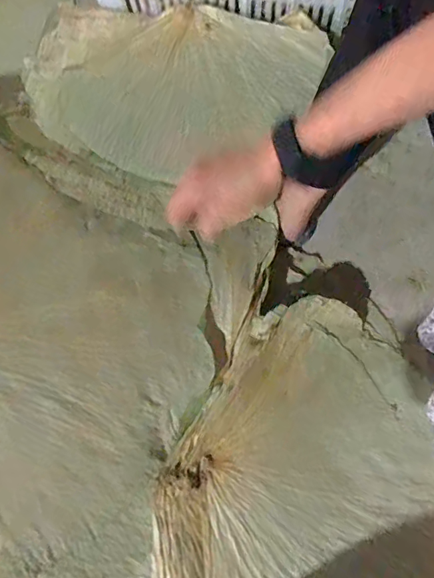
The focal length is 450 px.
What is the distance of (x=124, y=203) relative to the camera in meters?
0.563

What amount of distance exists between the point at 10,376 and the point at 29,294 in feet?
0.291

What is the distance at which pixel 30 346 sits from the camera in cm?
49.2

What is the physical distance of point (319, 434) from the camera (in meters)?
0.582

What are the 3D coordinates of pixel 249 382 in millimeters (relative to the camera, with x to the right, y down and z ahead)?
(42, 119, 569)

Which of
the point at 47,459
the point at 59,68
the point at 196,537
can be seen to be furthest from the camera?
the point at 59,68

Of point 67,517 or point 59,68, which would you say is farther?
point 59,68

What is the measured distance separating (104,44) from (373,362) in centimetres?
57.4

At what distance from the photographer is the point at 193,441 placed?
552 millimetres

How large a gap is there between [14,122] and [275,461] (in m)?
0.557

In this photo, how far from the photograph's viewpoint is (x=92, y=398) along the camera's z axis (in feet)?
1.646

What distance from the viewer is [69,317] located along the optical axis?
509 millimetres

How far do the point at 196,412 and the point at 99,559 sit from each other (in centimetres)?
19.1

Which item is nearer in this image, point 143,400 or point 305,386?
point 143,400

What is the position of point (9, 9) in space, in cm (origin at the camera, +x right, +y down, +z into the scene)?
(-38.1, -51.5, 82.3)

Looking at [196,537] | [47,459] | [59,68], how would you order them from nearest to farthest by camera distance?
[47,459] → [196,537] → [59,68]

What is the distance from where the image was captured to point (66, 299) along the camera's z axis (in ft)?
1.675

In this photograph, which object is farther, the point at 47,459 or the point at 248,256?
the point at 248,256

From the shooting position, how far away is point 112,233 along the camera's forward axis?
0.546 m

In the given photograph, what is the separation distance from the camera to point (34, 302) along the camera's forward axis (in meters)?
0.501

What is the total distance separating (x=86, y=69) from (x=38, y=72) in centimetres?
6.8

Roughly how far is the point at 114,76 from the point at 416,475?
0.650 metres

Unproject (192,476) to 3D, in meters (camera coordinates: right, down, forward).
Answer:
(-0.030, 0.227, 0.548)
